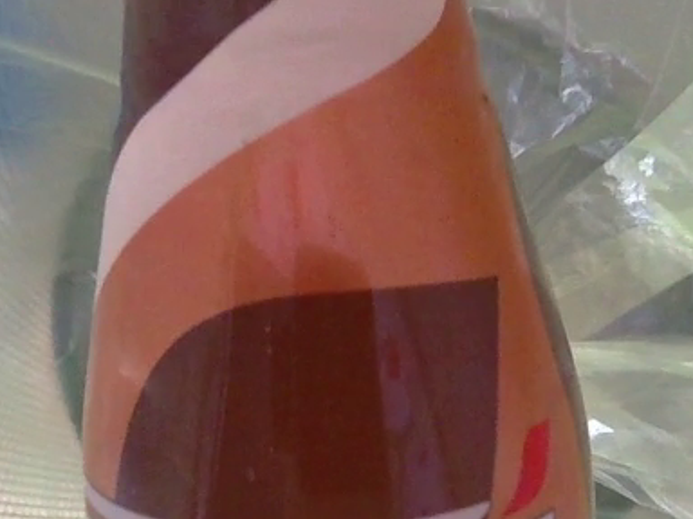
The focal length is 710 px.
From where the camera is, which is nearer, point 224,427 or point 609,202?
point 224,427

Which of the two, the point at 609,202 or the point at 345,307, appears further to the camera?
the point at 609,202

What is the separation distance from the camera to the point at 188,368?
0.06 m

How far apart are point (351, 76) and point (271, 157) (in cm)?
1.0

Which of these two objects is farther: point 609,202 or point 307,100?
point 609,202

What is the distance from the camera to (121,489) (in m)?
0.06

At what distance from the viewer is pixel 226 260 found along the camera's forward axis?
0.06m

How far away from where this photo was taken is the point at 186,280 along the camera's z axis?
0.204 feet

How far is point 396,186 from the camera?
0.06m

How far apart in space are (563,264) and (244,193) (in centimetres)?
16.6

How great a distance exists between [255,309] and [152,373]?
12mm

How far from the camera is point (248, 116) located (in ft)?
0.21

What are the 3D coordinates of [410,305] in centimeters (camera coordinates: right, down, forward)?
(0.5, 0.4, 6.0)

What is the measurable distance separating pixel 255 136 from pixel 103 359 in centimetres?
2.6

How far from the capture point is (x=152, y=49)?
68 mm

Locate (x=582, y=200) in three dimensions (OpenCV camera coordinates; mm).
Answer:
(69, -17, 207)

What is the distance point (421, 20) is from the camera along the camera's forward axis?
0.07m

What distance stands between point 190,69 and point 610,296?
16.7cm

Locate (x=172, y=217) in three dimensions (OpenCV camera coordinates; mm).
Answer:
(-16, -4, 64)

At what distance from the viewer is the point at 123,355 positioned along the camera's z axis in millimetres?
65
